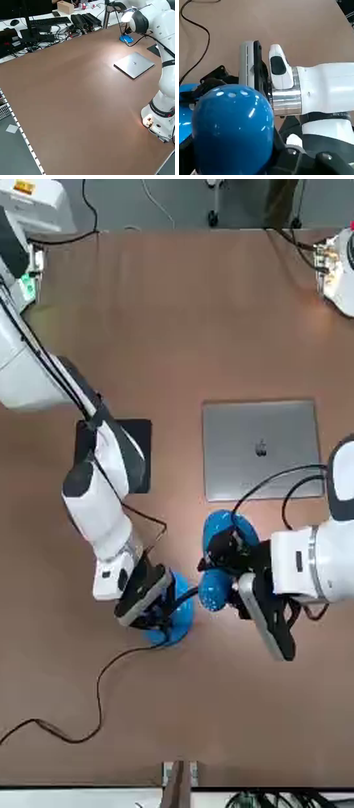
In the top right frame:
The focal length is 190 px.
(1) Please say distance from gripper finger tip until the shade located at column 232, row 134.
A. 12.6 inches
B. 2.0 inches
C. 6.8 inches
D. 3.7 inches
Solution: B. 2.0 inches
